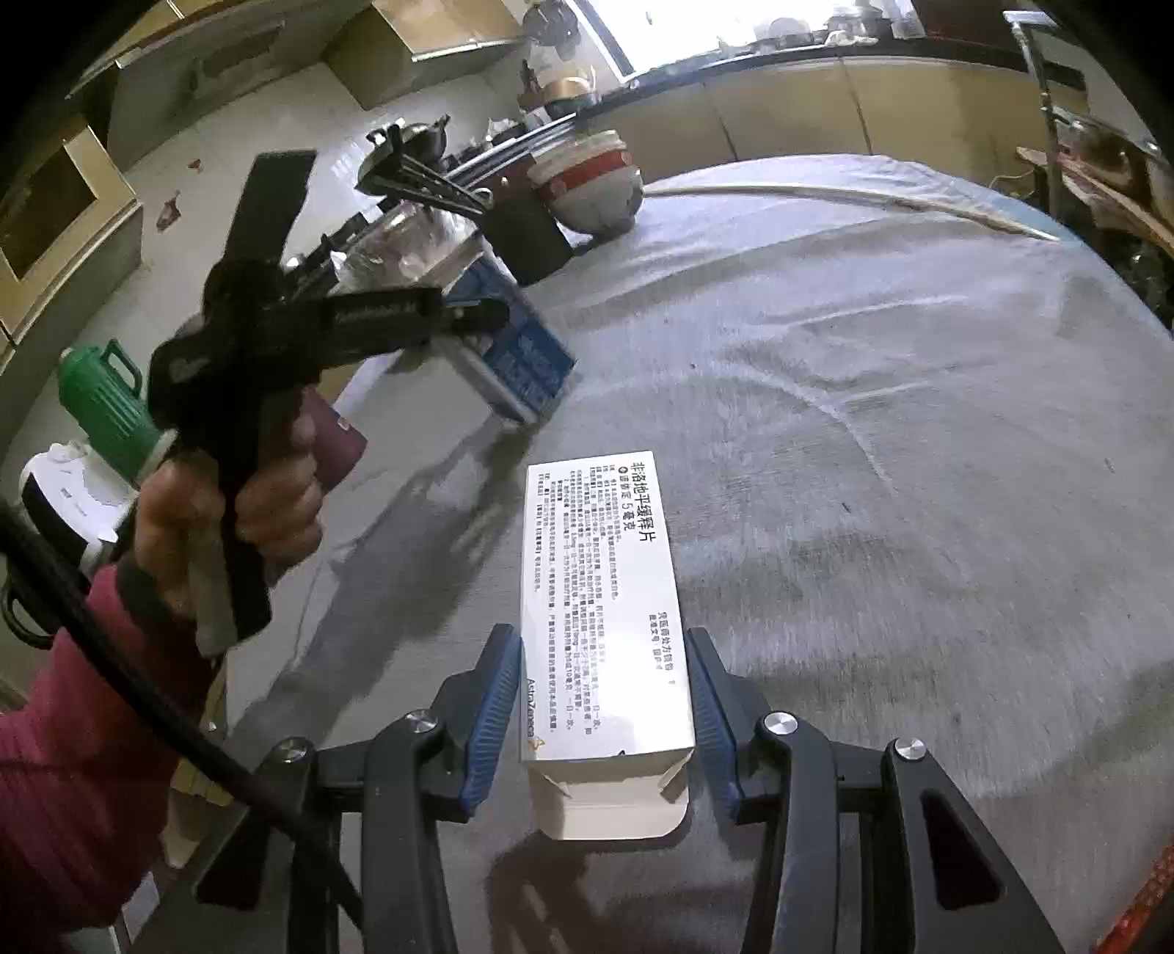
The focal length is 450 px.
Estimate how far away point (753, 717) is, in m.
0.08
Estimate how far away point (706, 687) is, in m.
0.09
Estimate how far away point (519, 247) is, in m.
0.42
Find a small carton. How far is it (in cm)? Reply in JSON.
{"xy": [605, 690], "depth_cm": 10.5}
